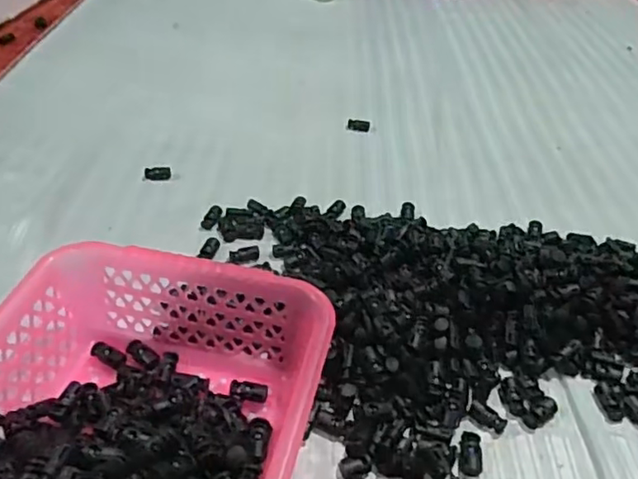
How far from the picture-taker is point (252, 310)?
1.412ft

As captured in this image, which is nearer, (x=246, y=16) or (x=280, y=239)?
(x=280, y=239)

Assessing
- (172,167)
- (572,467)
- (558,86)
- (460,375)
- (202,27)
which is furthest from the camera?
(202,27)

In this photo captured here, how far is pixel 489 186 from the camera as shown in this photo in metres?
0.641

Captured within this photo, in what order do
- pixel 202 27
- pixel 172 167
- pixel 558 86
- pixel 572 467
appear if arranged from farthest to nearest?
pixel 202 27 > pixel 558 86 > pixel 172 167 > pixel 572 467

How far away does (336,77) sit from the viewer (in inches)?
32.80

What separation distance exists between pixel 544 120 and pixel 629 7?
517 millimetres

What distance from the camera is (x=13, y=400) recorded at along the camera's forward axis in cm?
40.2

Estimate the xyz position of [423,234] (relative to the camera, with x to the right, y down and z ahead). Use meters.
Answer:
(0.093, -0.005, 0.527)

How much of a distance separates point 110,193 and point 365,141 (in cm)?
29.2

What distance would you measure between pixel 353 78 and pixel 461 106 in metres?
0.159

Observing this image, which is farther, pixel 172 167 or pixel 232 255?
pixel 172 167

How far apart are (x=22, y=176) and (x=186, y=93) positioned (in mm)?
238

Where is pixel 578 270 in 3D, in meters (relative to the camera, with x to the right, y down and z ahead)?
(0.216, 0.026, 0.495)

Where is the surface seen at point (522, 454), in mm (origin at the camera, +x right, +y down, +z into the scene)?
(139, 146, 410)

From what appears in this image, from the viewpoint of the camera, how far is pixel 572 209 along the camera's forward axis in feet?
2.032

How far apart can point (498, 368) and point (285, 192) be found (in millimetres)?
277

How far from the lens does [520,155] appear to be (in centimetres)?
69.0

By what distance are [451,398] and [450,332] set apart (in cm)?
4.9

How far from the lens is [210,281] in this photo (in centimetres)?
42.9

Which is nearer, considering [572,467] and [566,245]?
[572,467]

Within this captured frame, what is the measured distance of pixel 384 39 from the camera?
3.108ft

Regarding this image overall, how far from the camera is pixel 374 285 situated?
1.615 ft
